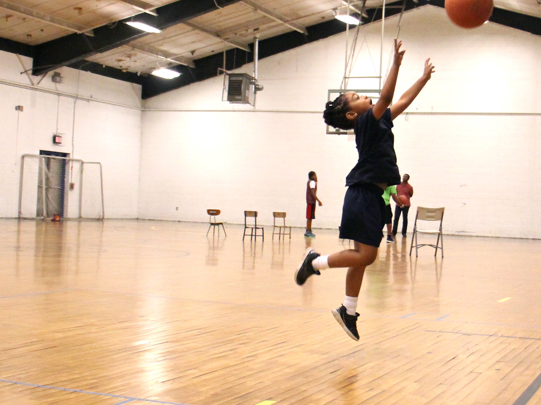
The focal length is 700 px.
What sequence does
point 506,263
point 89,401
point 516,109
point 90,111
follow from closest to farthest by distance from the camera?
1. point 89,401
2. point 506,263
3. point 516,109
4. point 90,111

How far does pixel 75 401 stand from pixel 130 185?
79.6ft

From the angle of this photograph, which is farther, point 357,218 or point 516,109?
point 516,109

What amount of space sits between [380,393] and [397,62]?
1.92 metres

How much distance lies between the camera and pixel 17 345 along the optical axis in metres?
4.35

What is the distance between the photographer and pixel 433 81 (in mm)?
21719

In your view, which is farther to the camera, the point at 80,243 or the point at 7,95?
the point at 7,95

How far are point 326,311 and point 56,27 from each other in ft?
59.7

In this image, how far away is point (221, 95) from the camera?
25410 millimetres

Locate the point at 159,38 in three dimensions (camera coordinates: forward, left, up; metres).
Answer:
(22.79, 3.44, 5.20)

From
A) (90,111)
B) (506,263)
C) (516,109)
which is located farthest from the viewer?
(90,111)

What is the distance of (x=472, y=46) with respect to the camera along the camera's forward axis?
21234 mm

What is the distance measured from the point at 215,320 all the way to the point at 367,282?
313cm

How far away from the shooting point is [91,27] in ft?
71.0

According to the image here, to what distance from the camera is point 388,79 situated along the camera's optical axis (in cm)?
405

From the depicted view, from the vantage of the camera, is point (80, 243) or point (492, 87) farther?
point (492, 87)

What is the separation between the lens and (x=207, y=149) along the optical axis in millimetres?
25812

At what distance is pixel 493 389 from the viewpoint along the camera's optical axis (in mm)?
3395

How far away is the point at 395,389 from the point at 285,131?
2108cm

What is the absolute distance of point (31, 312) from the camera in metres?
5.55

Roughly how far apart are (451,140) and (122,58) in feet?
37.1

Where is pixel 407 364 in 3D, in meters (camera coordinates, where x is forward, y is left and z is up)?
(3.93, -0.77, -0.92)

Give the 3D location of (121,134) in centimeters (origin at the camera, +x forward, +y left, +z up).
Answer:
(2648, 530, 247)
